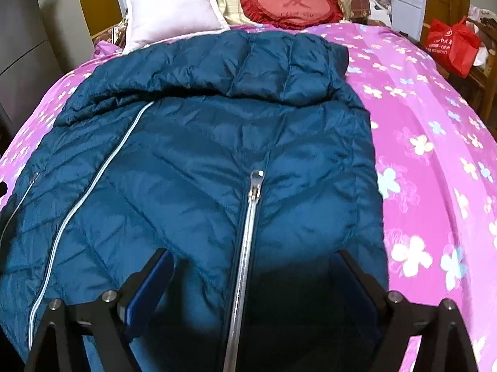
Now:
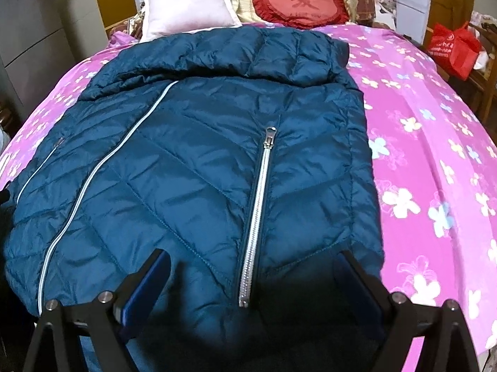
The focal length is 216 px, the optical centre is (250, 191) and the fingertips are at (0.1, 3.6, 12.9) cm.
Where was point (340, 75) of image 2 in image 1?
[341, 91]
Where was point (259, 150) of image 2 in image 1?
[242, 208]
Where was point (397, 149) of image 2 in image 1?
[408, 182]
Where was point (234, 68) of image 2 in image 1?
[213, 87]
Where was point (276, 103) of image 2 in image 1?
[263, 134]
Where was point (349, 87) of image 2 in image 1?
[353, 106]
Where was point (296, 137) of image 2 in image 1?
[288, 186]
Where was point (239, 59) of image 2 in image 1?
[220, 74]
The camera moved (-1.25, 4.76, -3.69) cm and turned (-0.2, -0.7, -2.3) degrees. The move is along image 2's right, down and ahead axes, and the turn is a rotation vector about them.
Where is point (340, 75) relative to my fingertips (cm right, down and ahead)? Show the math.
In image 1: (341, 91)
Lens distortion: too large to triangulate
Depth ≈ 23.9 cm
Right of the camera ≈ 12.0 cm
Down from the camera ≈ -15.5 cm
From the fingertips = (right, down, depth) − fingertips = (12.0, -15.5, 23.9) − (0.1, 3.6, 12.9) = (11.9, -19.1, 11.0) cm
Between the fingers? no
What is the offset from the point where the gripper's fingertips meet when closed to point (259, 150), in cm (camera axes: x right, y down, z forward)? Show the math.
In image 1: (242, 208)
Lens distortion: small
With the camera's turn undone = (242, 208) rotated by (0.2, 0.7, 2.3) degrees = (244, 207)
Shift in y = 207 − 150 = 57 px
Pixels from centre = 207 − 191 = 16 px
Depth = (focal length × move down − pixels from centre × move ahead) / shift = (216 × 4.76 − 16 × (-3.69)) / 57 = (1028.16 − (-59.04)) / 57 = 1087.2 / 57 = 19.1 cm
Right of the camera = (x − centre x) × depth / focal length = (259 − 250) × 19.1 / 216 = 0.8 cm
Down from the camera = (y − centre y) × depth / focal length = (150 − 191) × 19.1 / 216 = -3.6 cm
From the fingertips = (right, down, depth) − fingertips = (0.8, -3.6, 19.1) − (0.1, 3.6, 12.9) = (0.7, -7.2, 6.2) cm
Between the fingers? no
